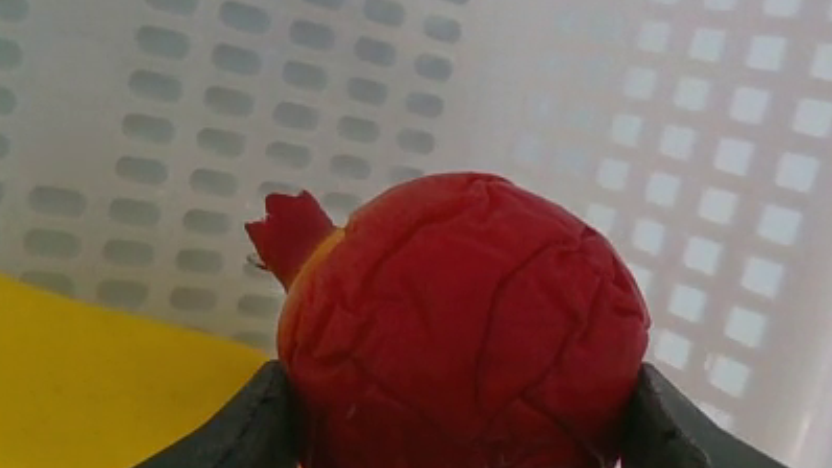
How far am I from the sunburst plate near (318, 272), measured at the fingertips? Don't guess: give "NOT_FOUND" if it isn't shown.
NOT_FOUND
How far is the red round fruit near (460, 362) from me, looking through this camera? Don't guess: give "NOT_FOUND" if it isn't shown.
Its depth is about 11.9 cm.
